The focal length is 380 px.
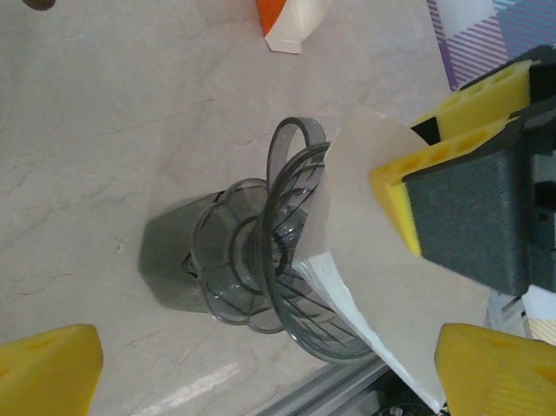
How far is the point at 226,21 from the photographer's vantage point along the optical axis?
1.245 feet

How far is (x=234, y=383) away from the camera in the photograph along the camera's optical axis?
0.323 meters

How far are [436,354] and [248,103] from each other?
32.4 centimetres

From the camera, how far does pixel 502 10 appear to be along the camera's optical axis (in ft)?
2.077

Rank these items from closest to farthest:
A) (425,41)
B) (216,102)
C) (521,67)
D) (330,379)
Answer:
(521,67) < (216,102) < (330,379) < (425,41)

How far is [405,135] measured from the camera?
17.0 cm

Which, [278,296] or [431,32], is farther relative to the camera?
[431,32]

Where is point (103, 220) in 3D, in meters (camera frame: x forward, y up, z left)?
(0.279, -0.009, 0.130)

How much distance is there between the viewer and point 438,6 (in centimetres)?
70.8

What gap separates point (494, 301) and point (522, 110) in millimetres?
598

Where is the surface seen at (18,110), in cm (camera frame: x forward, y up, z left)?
(25.5, 6.8, 18.1)

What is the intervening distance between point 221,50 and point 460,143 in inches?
11.73

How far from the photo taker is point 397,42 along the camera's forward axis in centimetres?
57.4

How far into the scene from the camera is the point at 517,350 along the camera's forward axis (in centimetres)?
7.6

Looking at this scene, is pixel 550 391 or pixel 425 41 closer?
pixel 550 391

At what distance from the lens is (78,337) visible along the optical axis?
8.2 centimetres

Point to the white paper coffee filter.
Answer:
[387, 259]

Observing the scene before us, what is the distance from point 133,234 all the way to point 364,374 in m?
0.289
